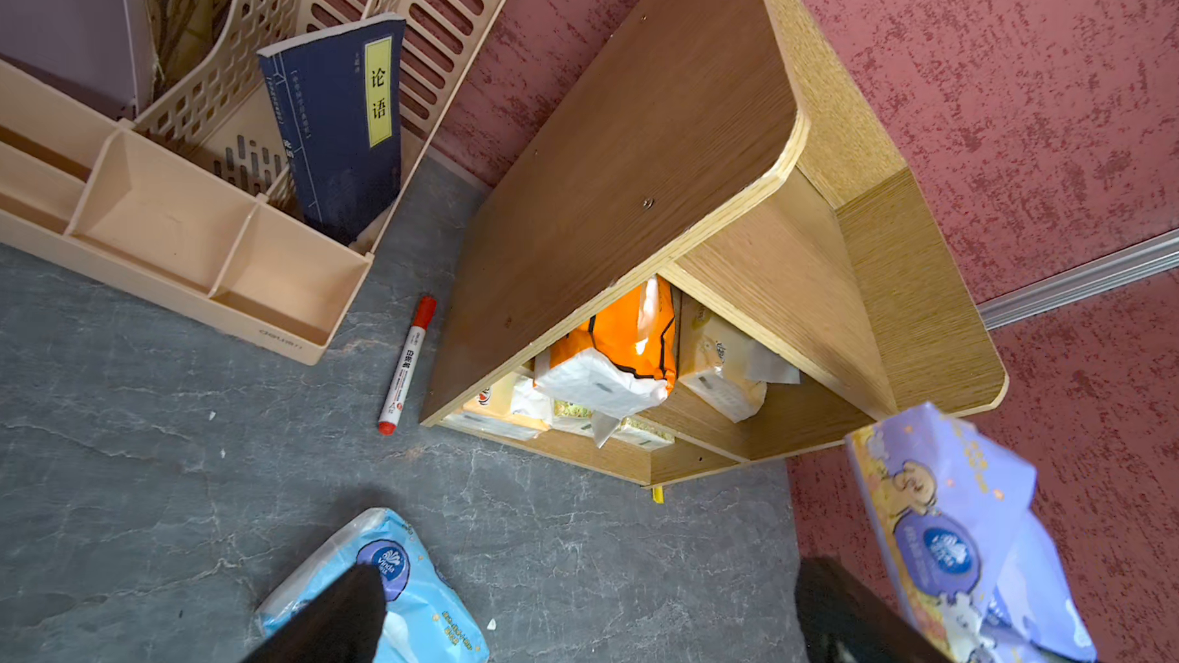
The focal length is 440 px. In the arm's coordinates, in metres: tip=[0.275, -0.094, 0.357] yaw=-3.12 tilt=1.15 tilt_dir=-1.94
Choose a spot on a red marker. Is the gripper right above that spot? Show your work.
Red marker: at (391, 411)
Where the gripper would land: (288, 604)
Error right in the image ≈ 0.036 m
Error up in the image ≈ 0.146 m
Image right, in the arm's axes = (cos(yaw), sin(yaw)) = (cos(-3.12), sin(-3.12)) = (-1.000, -0.022)
Image up, in the arm's axes = (-sin(yaw), cos(yaw)) = (0.022, -1.000)
Move = error right · image right + error up · image up = 0.036 · (-1.000, -0.022) + 0.146 · (0.022, -1.000) = (-0.033, -0.147) m
New position = tip + move = (0.275, -0.094) + (-0.033, -0.147) = (0.242, -0.241) m
Length of the move = √((-0.033)² + (-0.147)²) = 0.151 m
Lined up (within 0.02 m)? 0.151 ≥ 0.02, so no
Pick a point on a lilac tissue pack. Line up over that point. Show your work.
Lilac tissue pack: at (973, 565)
Where the gripper would land: (288, 604)
Error right in the image ≈ 0.241 m
Error up in the image ≈ 0.013 m
Image right, in the arm's axes = (cos(yaw), sin(yaw)) = (cos(-3.12), sin(-3.12)) = (-1.000, -0.022)
Image up, in the arm's axes = (-sin(yaw), cos(yaw)) = (0.022, -1.000)
Move = error right · image right + error up · image up = 0.241 · (-1.000, -0.022) + 0.013 · (0.022, -1.000) = (-0.241, -0.018) m
New position = tip + move = (0.275, -0.094) + (-0.241, -0.018) = (0.034, -0.112) m
Length of the move = √((-0.241)² + (-0.018)²) = 0.242 m
Lined up to begin with (within 0.02 m)? 0.242 ≥ 0.02, so no
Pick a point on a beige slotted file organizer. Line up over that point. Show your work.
Beige slotted file organizer: at (89, 193)
Where the gripper would land: (288, 604)
Error right in the image ≈ -0.191 m
Error up in the image ≈ 0.216 m
Image right, in the arm's axes = (cos(yaw), sin(yaw)) = (cos(-3.12), sin(-3.12)) = (-1.000, -0.022)
Image up, in the arm's axes = (-sin(yaw), cos(yaw)) = (0.022, -1.000)
Move = error right · image right + error up · image up = -0.191 · (-1.000, -0.022) + 0.216 · (0.022, -1.000) = (0.196, -0.212) m
New position = tip + move = (0.275, -0.094) + (0.196, -0.212) = (0.471, -0.306) m
Length of the move = √(0.196² + (-0.212)²) = 0.289 m
Lined up to begin with (within 0.02 m)? 0.289 ≥ 0.02, so no
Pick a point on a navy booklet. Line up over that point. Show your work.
Navy booklet: at (331, 72)
Where the gripper would land: (288, 604)
Error right in the image ≈ -0.099 m (measured parallel to the ground, though from here the point appears right of the landing spot)
Error up in the image ≈ 0.332 m
Image right, in the arm's axes = (cos(yaw), sin(yaw)) = (cos(-3.12), sin(-3.12)) = (-1.000, -0.022)
Image up, in the arm's axes = (-sin(yaw), cos(yaw)) = (0.022, -1.000)
Move = error right · image right + error up · image up = -0.099 · (-1.000, -0.022) + 0.332 · (0.022, -1.000) = (0.106, -0.330) m
New position = tip + move = (0.275, -0.094) + (0.106, -0.330) = (0.381, -0.424) m
Length of the move = √(0.106² + (-0.330)²) = 0.347 m
Lined up to begin with (within 0.02 m)? 0.347 ≥ 0.02, so no
